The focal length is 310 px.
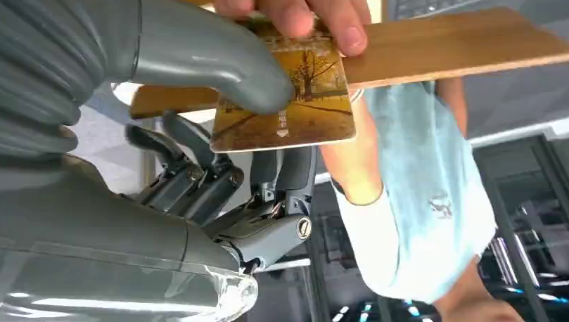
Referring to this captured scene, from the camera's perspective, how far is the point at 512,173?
122.12 inches

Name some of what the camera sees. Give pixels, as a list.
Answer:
- card [288, 103]

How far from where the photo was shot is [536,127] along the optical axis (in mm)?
2944

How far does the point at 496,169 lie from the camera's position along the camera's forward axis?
10.325ft

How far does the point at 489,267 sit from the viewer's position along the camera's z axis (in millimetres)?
3114

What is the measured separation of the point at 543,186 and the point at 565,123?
64.1 centimetres

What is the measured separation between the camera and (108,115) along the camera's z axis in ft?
6.135

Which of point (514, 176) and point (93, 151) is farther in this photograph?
point (514, 176)

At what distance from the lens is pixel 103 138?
83.07 inches

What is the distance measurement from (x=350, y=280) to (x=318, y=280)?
1.156ft

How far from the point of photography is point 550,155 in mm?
2988

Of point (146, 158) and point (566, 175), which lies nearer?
point (146, 158)

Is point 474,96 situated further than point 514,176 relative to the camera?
No

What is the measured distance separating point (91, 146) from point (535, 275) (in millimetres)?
4128

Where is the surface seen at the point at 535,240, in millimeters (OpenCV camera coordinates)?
(2495, 787, 3000)

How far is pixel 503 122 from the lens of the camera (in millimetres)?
2747

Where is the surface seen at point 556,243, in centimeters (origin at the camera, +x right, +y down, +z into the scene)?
(265.4, 80.7, 294.7)

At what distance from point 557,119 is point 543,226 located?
1059 millimetres
